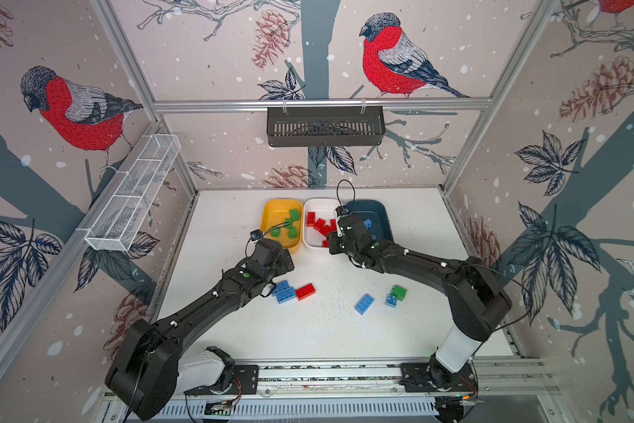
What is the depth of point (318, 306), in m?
0.885
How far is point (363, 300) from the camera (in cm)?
88.6
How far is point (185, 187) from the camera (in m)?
1.223
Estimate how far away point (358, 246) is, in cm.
70.0
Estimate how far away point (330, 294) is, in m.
0.911
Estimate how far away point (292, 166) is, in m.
1.193
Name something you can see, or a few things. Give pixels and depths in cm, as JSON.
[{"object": "red lego", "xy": [308, 290], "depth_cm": 90.8}, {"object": "green lego", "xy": [400, 293], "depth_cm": 88.9}]
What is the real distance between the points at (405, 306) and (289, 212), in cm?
56.4
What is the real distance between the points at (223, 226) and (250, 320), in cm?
40.7
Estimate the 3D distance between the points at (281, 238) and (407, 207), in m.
0.566
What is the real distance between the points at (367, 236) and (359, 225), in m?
0.044
